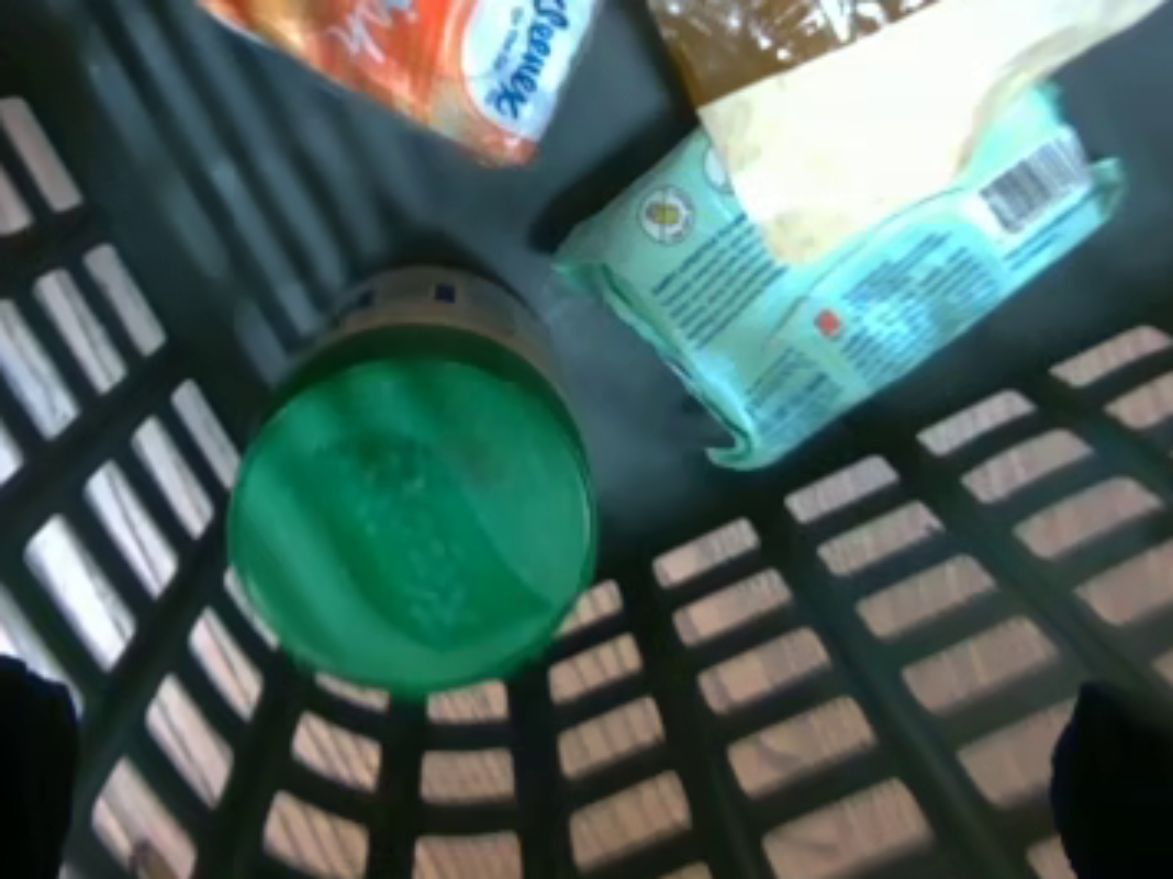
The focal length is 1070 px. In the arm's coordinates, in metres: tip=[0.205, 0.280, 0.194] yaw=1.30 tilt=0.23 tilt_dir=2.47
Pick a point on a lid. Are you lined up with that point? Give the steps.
Lid: pixel (413, 492)
Going straight down, the gripper lands at: (503, 440)
Error right in the image ≈ -0.014 m
Error up in the image ≈ -0.008 m
Image right, in the arm's axes = (cos(yaw), sin(yaw)) = (cos(1.30), sin(1.30)) = (0.267, 0.964)
Image up, in the arm's axes = (-sin(yaw), cos(yaw)) = (-0.964, 0.267)
Move = error right × image right + error up × image up = -0.014 × (0.267, 0.964) + (-0.008) × (-0.964, 0.267) = (0.004, -0.016) m
Target = tip + move = (0.205, 0.280) + (0.004, -0.016) = (0.209, 0.264) m
Length of the move = √(0.004² + (-0.016)²) = 0.016 m
Lined up (within 0.02 m)? 0.016 < 0.02, so yes
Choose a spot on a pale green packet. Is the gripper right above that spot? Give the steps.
Pale green packet: pixel (789, 340)
Going straight down, the gripper lands at: (503, 440)
Error right in the image ≈ 0.064 m
Error up in the image ≈ 0.000 m
Image right, in the arm's axes = (cos(yaw), sin(yaw)) = (cos(1.30), sin(1.30)) = (0.267, 0.964)
Image up, in the arm's axes = (-sin(yaw), cos(yaw)) = (-0.964, 0.267)
Move = error right × image right + error up × image up = 0.064 × (0.267, 0.964) + 0.000 × (-0.964, 0.267) = (0.017, 0.062) m
Target = tip + move = (0.205, 0.280) + (0.017, 0.062) = (0.222, 0.342) m
Length of the move = √(0.017² + 0.062²) = 0.064 m
Lined up (within 0.02 m)? 0.064 ≥ 0.02, so no
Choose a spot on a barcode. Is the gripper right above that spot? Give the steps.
Barcode: pixel (1029, 192)
Going straight down, the gripper lands at: (503, 440)
Error right in the image ≈ 0.119 m
Error up in the image ≈ 0.032 m
Image right, in the arm's axes = (cos(yaw), sin(yaw)) = (cos(1.30), sin(1.30)) = (0.267, 0.964)
Image up, in the arm's axes = (-sin(yaw), cos(yaw)) = (-0.964, 0.267)
Move = error right × image right + error up × image up = 0.119 × (0.267, 0.964) + 0.032 × (-0.964, 0.267) = (0.001, 0.123) m
Target = tip + move = (0.205, 0.280) + (0.001, 0.123) = (0.206, 0.403) m
Length of the move = √(0.001² + 0.123²) = 0.123 m
Lined up (within 0.02 m)? 0.123 ≥ 0.02, so no
